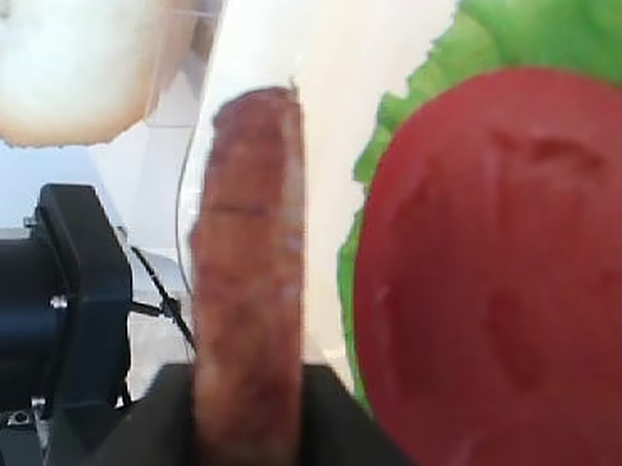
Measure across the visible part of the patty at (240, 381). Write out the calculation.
True size ≈ 1.2 cm
Endpoints: (195, 381), (301, 382)
Size in the image = √((301 − 195)² + (382 − 381)²) = 106 px
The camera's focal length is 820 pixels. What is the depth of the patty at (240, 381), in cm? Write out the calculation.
Depth = focal length × true size ÷ size in the image = 820 × 1.2 ÷ 106 = 9.3 cm
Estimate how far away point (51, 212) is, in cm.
45.6
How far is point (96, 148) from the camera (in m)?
0.413
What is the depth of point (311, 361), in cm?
24.0
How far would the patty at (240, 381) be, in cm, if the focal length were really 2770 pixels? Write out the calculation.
Depth = focal length × true size ÷ size in the image = 2770 × 1.2 ÷ 106 = 31.4 cm
